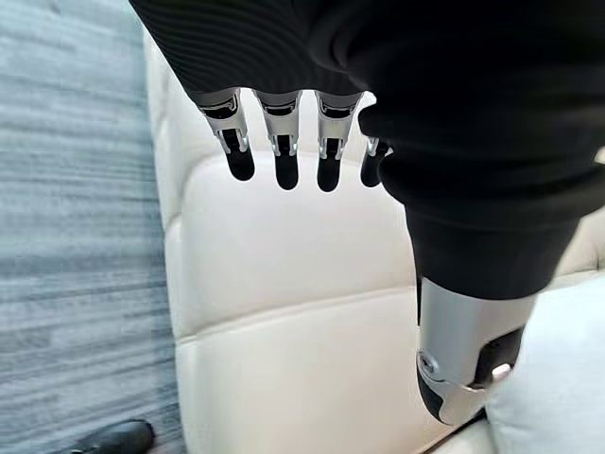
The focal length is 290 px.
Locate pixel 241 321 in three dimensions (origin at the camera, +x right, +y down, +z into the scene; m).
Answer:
(-0.073, 0.084, 0.319)

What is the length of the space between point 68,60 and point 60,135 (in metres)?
0.21

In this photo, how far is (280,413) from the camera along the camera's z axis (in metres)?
0.29

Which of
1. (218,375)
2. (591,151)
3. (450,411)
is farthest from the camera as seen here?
(218,375)

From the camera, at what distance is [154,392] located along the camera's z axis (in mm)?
545

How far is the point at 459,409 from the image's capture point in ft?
0.28

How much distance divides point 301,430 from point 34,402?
0.46m

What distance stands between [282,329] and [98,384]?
410mm

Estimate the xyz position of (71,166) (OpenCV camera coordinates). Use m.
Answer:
(-0.478, -0.154, 0.595)

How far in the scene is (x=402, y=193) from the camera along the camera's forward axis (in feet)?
0.20

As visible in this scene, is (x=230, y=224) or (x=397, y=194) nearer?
(x=397, y=194)

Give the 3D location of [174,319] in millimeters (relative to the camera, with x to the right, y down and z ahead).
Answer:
(-231, 130, 508)

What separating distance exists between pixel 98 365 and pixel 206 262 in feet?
1.15

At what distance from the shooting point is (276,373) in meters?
0.30

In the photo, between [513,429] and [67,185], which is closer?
[513,429]

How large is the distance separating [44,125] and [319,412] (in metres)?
0.74

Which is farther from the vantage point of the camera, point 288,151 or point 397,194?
point 288,151

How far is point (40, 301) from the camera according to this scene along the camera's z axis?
0.50m

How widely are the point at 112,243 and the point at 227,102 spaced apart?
23.18 inches

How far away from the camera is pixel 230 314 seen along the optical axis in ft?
1.06

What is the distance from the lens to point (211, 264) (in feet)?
1.13

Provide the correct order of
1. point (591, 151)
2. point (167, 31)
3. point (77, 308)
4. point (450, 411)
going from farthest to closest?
point (77, 308), point (450, 411), point (167, 31), point (591, 151)

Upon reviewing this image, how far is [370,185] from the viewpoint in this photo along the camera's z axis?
175 mm
